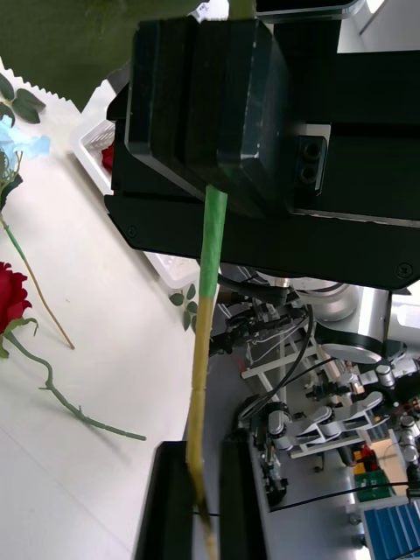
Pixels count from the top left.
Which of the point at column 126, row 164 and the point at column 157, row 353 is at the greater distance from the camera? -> The point at column 157, row 353
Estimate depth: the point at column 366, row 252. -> Roughly 3.9 in
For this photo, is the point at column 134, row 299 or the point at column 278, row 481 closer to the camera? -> The point at column 134, row 299
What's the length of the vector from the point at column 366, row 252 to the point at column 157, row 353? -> Roughly 22.3 in
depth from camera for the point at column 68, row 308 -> Roughly 19.0 in
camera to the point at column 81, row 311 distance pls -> Roughly 19.8 in
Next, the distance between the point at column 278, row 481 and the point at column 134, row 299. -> Roughly 89.6 in
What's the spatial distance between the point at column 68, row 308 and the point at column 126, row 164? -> Roughly 15.7 in
